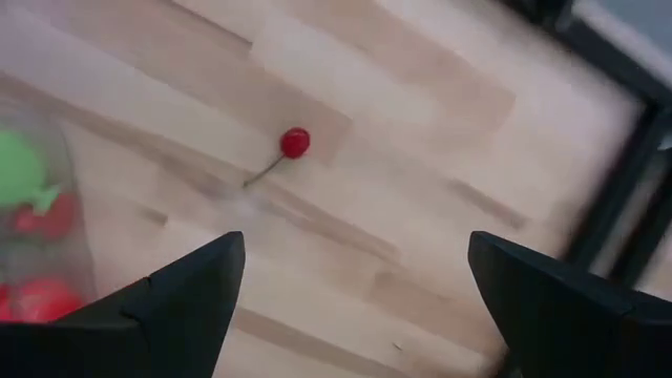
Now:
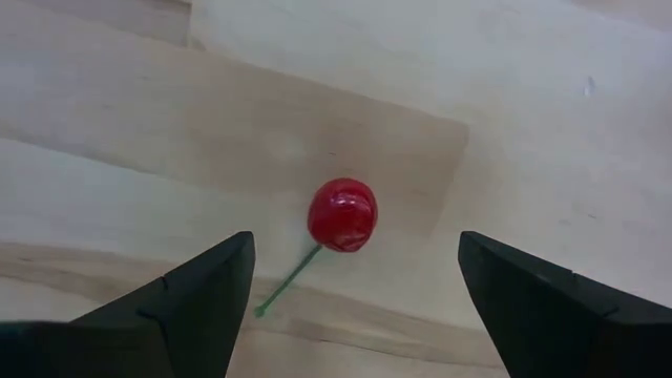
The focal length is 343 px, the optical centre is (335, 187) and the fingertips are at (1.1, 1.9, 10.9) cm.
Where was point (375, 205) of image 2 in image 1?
[310, 139]
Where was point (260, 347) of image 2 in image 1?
[239, 210]
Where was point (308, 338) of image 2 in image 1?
[264, 210]
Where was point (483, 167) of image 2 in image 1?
[358, 139]
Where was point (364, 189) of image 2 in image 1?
[307, 132]
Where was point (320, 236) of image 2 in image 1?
[285, 149]
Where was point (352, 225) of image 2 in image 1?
[299, 146]
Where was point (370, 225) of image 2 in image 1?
[306, 147]
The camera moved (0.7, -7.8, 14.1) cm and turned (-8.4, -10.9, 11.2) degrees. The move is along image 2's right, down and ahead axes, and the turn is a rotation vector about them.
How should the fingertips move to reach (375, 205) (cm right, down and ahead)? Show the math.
Same point in image 1: (310, 139)
Lens distortion: small
Without the rotation = (310, 139) rotated by (8.4, 10.9, -11.2) degrees = (361, 86)
Disparity in y = 86 - 205 = -119 px
Pixels from centre = 86 - 187 = -101 px
Depth = (focal length * move down - pixels from centre * move ahead) / disparity = (343 * (-7.8) - (-101) * 14.1) / (-119) = (-2675.4 - (-1424.1)) / (-119) = -1251.3 / (-119) = 10.5 cm
Right of the camera = (x - centre x) * depth / focal length = (375 - 335) * 10.5 / 343 = 1.2 cm
Down from the camera = (y - centre y) * depth / focal length = (205 - 187) * 10.5 / 343 = 0.6 cm
Offset = (right, down, depth) - fingertips = (1.2, 0.6, 10.5) - (1.1, 1.9, 10.9) = (0.1, -1.3, -0.4) cm
Between the fingers? maybe
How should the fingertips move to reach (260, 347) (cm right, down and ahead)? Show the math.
Same point in image 1: (239, 210)
Lens distortion: small
Without the rotation = (239, 210) rotated by (8.4, 10.9, -11.2) degrees = (308, 171)
Disparity in y = 171 - 347 = -176 px
Pixels from centre = 171 - 187 = -16 px
Depth = (focal length * move down - pixels from centre * move ahead) / disparity = (343 * (-7.8) - (-16) * 14.1) / (-176) = (-2675.4 - (-225.6)) / (-176) = -2449.8 / (-176) = 13.9 cm
Right of the camera = (x - centre x) * depth / focal length = (260 - 335) * 13.9 / 343 = -3.0 cm
Down from the camera = (y - centre y) * depth / focal length = (347 - 187) * 13.9 / 343 = 6.5 cm
Offset = (right, down, depth) - fingertips = (-3.0, 6.5, 13.9) - (1.1, 1.9, 10.9) = (-4.1, 4.6, 3.0) cm
Between the fingers? no
